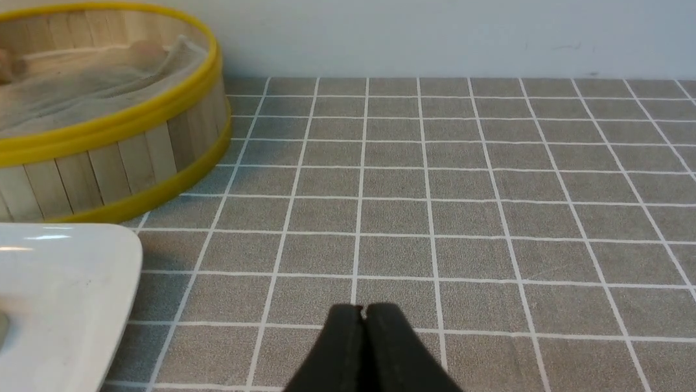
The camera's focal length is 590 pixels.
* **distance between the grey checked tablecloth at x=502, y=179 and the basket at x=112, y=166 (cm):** 27
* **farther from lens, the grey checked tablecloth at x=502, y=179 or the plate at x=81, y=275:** grey checked tablecloth
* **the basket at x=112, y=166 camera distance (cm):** 37
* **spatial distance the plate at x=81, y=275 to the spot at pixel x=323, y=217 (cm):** 15
